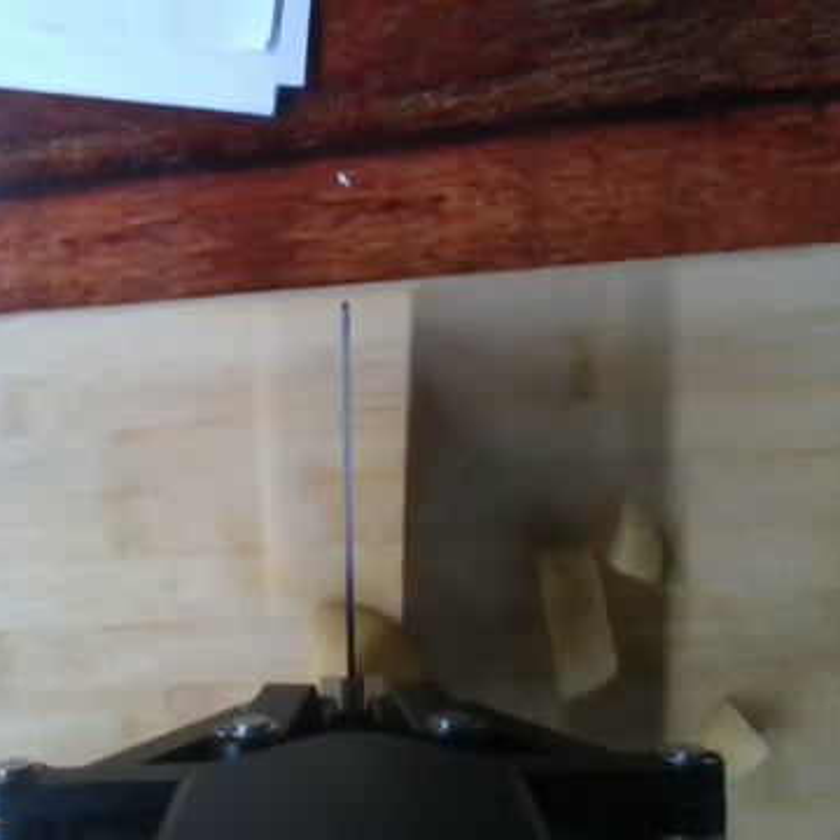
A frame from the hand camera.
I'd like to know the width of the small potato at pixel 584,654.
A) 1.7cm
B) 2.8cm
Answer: A) 1.7cm
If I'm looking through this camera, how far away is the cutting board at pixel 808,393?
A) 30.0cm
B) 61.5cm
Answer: A) 30.0cm
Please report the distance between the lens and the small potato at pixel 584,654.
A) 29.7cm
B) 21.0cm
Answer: A) 29.7cm
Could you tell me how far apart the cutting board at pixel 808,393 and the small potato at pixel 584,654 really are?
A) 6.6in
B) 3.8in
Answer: B) 3.8in
